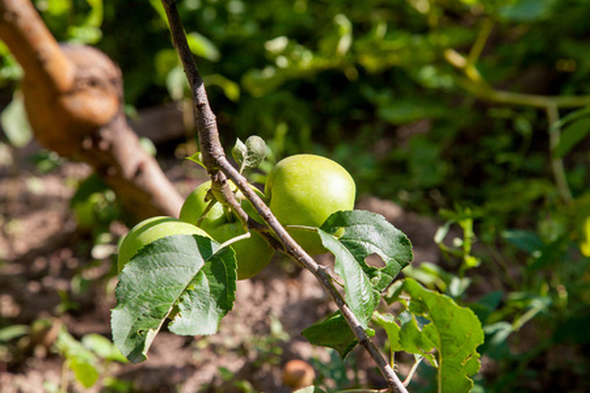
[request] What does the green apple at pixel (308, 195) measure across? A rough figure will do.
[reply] Probably around 0.06 m.
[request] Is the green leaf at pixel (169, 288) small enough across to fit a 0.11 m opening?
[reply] yes
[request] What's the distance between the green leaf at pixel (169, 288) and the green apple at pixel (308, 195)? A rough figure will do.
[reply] They're about 0.11 m apart.
